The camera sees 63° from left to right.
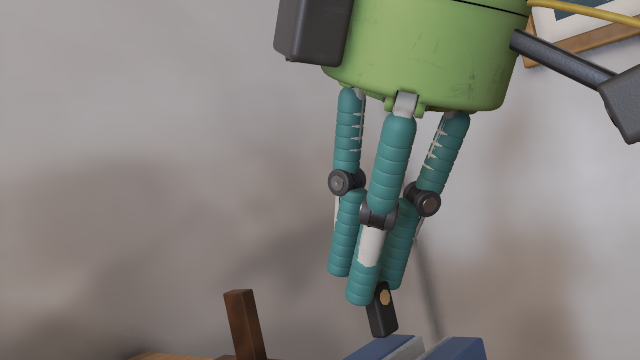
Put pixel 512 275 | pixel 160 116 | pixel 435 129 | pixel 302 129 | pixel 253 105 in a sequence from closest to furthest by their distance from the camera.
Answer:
pixel 160 116 < pixel 253 105 < pixel 302 129 < pixel 512 275 < pixel 435 129

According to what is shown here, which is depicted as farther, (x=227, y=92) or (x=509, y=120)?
(x=509, y=120)

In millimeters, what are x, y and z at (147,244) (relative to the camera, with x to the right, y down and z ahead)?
(-249, 93, 755)

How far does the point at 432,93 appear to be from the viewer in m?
0.198

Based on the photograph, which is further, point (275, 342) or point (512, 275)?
point (512, 275)

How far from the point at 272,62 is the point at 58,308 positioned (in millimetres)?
574

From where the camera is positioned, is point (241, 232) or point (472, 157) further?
point (472, 157)

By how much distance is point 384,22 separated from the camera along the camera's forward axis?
0.196 metres

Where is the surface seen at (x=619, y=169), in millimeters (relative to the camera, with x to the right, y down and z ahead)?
(553, -19, 968)

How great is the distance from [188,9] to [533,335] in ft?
3.098

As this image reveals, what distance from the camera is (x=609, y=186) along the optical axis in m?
0.983

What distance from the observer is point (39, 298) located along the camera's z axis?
2.098 ft

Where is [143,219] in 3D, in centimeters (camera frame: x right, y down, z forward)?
(-25.5, 5.7, 75.7)

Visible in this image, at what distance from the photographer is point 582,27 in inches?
38.06

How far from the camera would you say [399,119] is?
0.685 ft

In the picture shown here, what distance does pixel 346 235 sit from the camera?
0.875 feet

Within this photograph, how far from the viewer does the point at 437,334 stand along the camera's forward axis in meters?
1.270

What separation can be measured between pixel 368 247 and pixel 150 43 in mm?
687

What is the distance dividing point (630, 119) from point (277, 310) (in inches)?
31.40

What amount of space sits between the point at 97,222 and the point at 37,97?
0.179m

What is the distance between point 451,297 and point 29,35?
995mm

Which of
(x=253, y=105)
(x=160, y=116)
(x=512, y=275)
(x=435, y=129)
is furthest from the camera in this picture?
(x=435, y=129)

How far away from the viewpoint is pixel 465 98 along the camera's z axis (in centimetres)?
20.2
